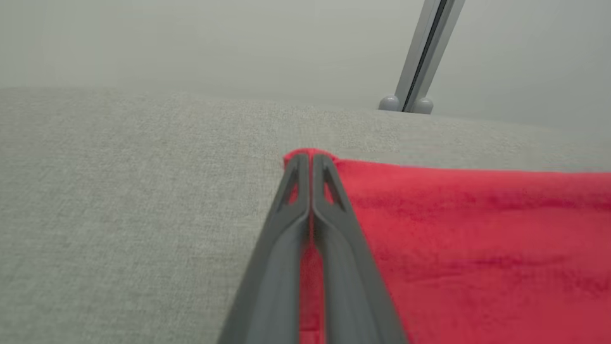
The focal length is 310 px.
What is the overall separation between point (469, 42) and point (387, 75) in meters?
0.165

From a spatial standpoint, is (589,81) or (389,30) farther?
(589,81)

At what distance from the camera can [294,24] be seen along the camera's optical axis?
1.759ft

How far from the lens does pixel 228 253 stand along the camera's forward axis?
183 millimetres

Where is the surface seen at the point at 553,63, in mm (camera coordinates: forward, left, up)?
(584, -502, 218)

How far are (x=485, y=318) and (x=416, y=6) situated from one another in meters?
0.518

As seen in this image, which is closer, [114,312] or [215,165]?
[114,312]

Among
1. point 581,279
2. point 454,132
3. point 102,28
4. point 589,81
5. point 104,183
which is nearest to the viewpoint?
point 581,279

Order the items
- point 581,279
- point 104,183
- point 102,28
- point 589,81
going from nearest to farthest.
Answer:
point 581,279 → point 104,183 → point 102,28 → point 589,81

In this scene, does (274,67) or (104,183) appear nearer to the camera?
(104,183)

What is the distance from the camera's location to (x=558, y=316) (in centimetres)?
16.5

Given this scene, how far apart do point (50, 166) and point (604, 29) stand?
2.803ft

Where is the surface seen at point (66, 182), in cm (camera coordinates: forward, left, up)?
(21.4, 15.9, -0.7)

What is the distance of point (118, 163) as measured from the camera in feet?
0.761

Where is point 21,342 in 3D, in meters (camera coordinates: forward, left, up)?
(0.141, 0.124, -0.074)

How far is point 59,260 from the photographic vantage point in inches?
6.72

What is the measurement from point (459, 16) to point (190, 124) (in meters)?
0.518

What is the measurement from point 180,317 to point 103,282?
45mm

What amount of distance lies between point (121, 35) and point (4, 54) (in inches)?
9.60

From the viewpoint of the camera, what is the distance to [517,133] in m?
0.329

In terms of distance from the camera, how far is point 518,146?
0.999 ft

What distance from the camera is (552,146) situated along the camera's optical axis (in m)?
0.314

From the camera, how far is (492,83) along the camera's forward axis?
624 millimetres
